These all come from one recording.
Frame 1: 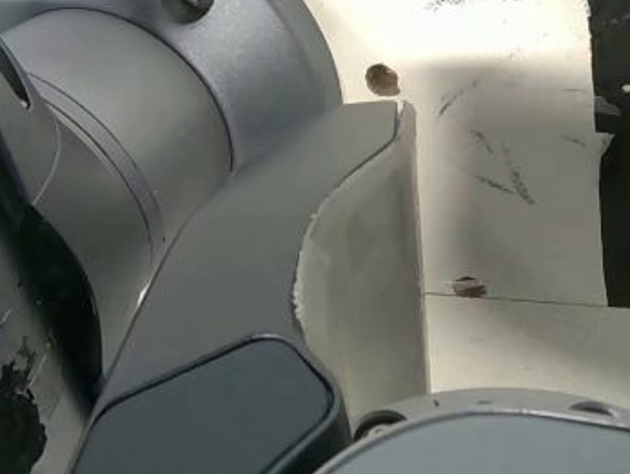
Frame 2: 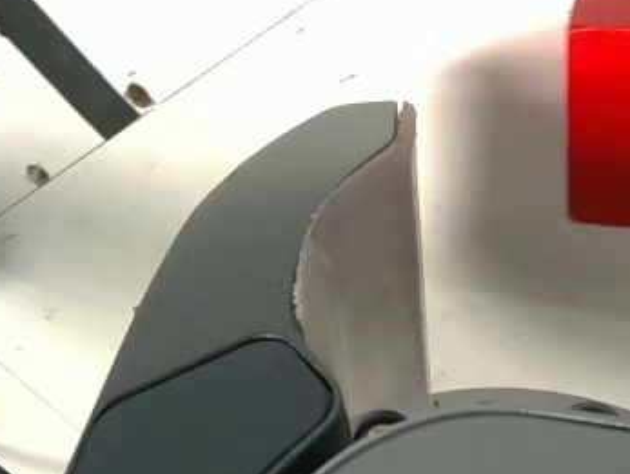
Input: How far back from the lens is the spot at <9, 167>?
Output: 25.9 centimeters
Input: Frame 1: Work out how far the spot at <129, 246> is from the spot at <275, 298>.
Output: 7.9 centimeters
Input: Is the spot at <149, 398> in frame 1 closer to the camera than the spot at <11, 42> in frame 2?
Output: Yes
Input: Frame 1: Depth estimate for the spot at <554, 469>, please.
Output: 5.6 centimeters
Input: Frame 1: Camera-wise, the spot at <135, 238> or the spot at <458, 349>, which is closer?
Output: The spot at <135, 238>
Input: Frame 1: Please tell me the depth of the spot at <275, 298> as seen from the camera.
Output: 8.0 centimeters
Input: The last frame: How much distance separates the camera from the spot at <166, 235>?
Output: 24.9 centimeters
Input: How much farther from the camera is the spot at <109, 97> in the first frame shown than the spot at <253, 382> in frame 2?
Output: 8.4 centimeters
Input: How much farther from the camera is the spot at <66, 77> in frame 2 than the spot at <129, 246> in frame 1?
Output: 6.6 centimeters
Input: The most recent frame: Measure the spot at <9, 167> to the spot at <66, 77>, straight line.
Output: 5.7 centimeters
